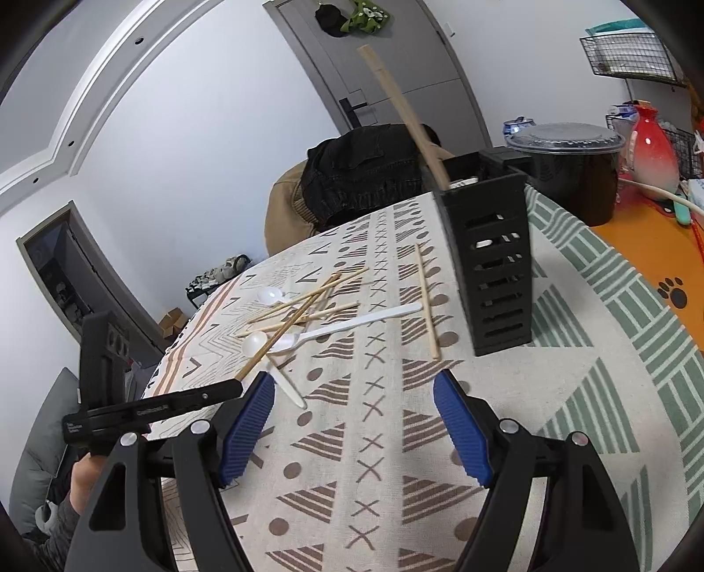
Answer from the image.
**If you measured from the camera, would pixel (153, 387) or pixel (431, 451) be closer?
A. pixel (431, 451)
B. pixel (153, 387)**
A

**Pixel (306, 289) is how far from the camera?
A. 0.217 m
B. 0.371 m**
B

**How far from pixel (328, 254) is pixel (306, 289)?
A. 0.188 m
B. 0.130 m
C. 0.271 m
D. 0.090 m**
D

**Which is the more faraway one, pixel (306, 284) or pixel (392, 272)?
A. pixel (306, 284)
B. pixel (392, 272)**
A

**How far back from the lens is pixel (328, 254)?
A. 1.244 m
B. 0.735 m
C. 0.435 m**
C

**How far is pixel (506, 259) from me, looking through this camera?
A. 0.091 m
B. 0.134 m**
B

